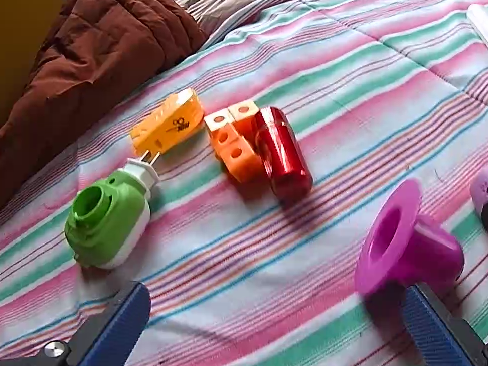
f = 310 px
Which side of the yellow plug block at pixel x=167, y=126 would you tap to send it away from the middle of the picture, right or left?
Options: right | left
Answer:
right
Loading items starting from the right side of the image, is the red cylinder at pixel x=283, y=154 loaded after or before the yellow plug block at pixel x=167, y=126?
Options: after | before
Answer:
before
